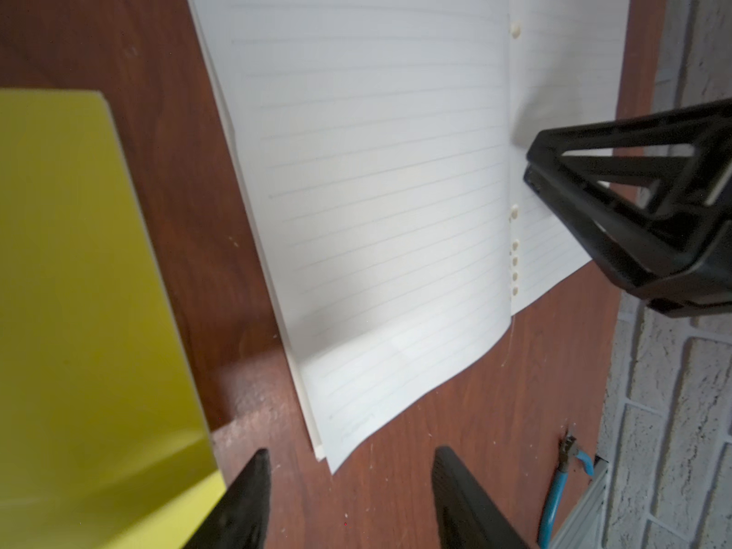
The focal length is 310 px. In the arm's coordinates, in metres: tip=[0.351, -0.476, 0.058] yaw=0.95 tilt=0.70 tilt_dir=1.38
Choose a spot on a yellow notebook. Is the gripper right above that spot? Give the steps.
Yellow notebook: pixel (68, 456)
Where the gripper would land: (304, 399)
Gap right in the picture ≈ -0.068 m
Gap up in the picture ≈ 0.011 m (measured in the arm's xy plane; from this camera angle, the point appears below the landing spot)
Picture right, in the arm's axes = (cos(yaw), sin(yaw)) = (cos(0.95), sin(0.95)) = (0.582, 0.813)
Picture up, in the arm's axes = (-sin(yaw), cos(yaw)) = (-0.813, 0.582)
Move = gap right * picture right + gap up * picture up = -0.068 * (0.582, 0.813) + 0.011 * (-0.813, 0.582) = (-0.049, -0.049) m
New position = tip + move = (0.351, -0.476) + (-0.049, -0.049) = (0.302, -0.525) m
Distance to move = sqrt((-0.049)^2 + (-0.049)^2) = 0.069 m
Lined up (within 0.02 m)? 0.069 >= 0.02, so no
